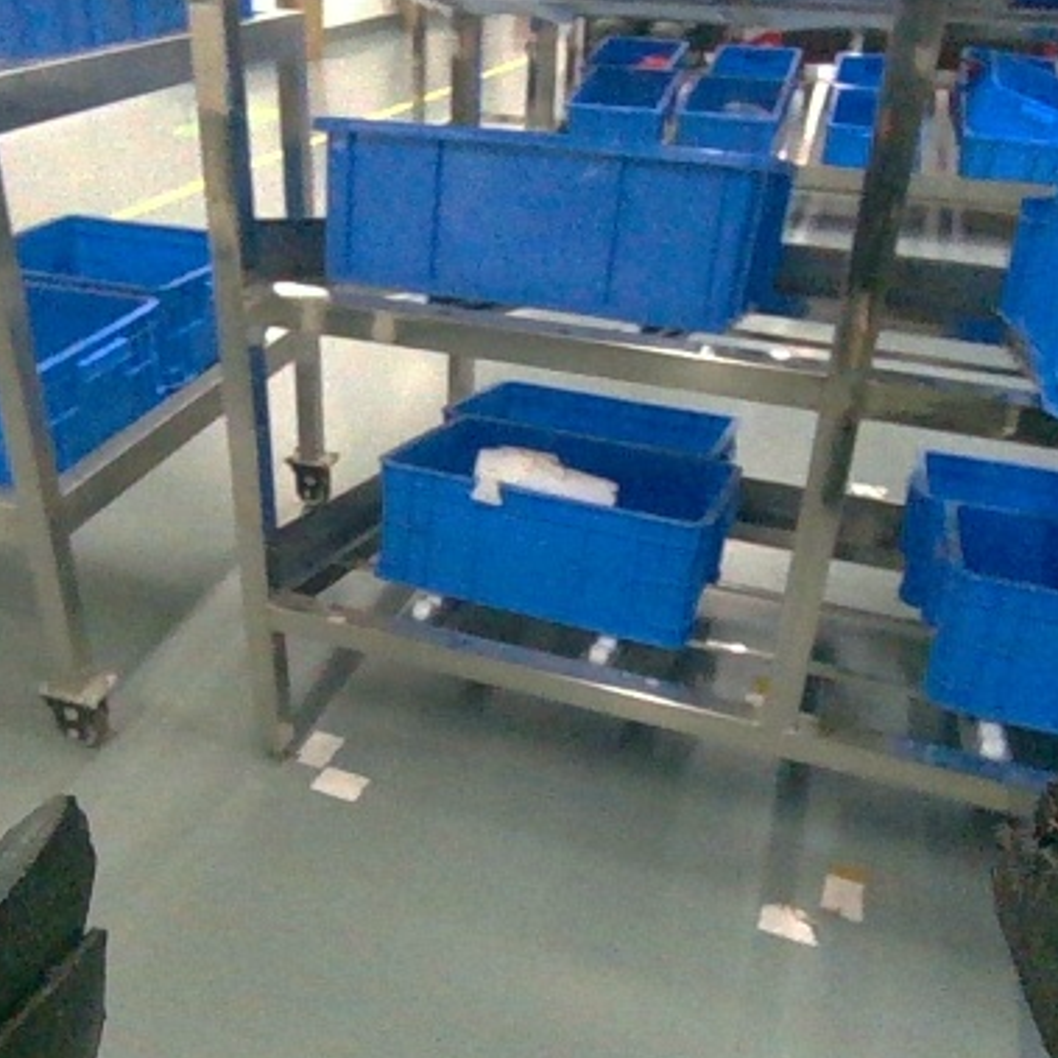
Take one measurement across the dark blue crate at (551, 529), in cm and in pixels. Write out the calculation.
Actual size ≈ 41.6 cm
Edge pixels: (383, 500), (716, 558)
Size in pixels = √((716 − 383)² + (558 − 500)²) = 338 px
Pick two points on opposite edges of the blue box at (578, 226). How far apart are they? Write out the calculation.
Actual size ≈ 44.9 cm
Edge pixels: (330, 197), (754, 248)
Size in pixels = √((754 − 330)² + (248 − 197)²) = 427 px
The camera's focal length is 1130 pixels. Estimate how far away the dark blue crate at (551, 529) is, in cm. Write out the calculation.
Depth = focal length × actual size / size in pixels = 1130 × 41.6 / 338 = 139.1 cm
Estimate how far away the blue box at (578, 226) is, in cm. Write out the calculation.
Depth = focal length × actual size / size in pixels = 1130 × 44.9 / 427 = 118.8 cm
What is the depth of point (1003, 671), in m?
1.226
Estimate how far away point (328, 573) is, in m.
1.569
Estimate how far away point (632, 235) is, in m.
1.085
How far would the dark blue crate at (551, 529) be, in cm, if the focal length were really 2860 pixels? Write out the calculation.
Depth = focal length × actual size / size in pixels = 2860 × 41.6 / 338 = 352.0 cm
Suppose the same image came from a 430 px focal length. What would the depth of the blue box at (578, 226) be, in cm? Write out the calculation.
Depth = focal length × actual size / size in pixels = 430 × 44.9 / 427 = 45.2 cm
